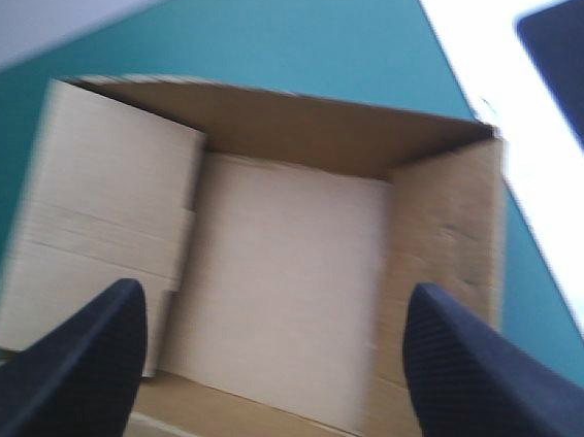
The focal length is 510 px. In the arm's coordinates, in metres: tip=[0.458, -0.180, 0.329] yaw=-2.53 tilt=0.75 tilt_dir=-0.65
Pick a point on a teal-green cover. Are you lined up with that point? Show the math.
Teal-green cover: pixel (338, 29)
Going straight down, the gripper lands at: (367, 350)
Error right in the picture ~ -0.012 m
Error up in the picture ~ 0.262 m
Picture right, in the arm's axes = (cos(yaw), sin(yaw)) = (cos(-2.53), sin(-2.53)) = (-0.819, -0.574)
Picture up, in the arm's axes = (-sin(yaw), cos(yaw)) = (0.574, -0.819)
Move = error right * picture right + error up * picture up = -0.012 * (-0.819, -0.574) + 0.262 * (0.574, -0.819) = (0.160, -0.208) m
New position = tip + move = (0.458, -0.180) + (0.160, -0.208) = (0.618, -0.388) m
Length of the move = sqrt(0.160**2 + (-0.208)**2) = 0.262 m
Lined up (within 0.02 m)? 0.262 >= 0.02, so no
